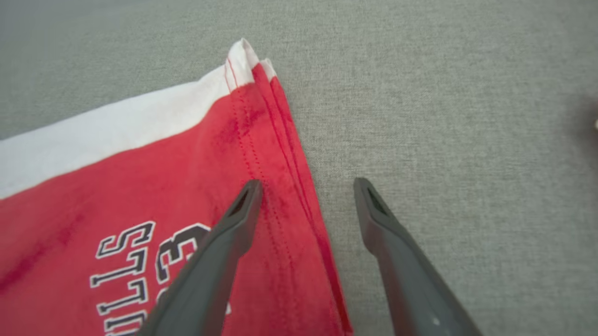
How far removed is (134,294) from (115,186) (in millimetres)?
55

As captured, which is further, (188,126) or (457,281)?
(188,126)

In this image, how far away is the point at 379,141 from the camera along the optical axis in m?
0.116

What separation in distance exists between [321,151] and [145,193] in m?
0.091

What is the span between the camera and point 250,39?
0.510 ft

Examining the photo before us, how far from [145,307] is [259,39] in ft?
0.527

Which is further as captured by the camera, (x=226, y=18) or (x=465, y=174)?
(x=226, y=18)

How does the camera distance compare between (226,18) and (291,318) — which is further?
(226,18)

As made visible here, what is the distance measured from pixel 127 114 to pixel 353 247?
14.6cm

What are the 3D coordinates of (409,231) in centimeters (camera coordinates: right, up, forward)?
(4.9, -2.8, 10.0)

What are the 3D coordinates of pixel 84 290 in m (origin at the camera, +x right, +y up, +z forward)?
(-0.094, -0.054, 0.097)

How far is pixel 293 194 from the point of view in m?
0.106

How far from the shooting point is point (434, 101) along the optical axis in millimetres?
121

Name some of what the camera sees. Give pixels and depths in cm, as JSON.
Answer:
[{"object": "cushion", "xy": [467, 140], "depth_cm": 11.1}, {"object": "red fabric", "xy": [139, 177], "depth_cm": 11.8}]

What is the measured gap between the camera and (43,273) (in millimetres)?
102

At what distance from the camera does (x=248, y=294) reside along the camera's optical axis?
93 millimetres

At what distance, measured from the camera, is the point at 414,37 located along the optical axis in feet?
0.458

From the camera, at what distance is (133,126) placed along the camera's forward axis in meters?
0.131
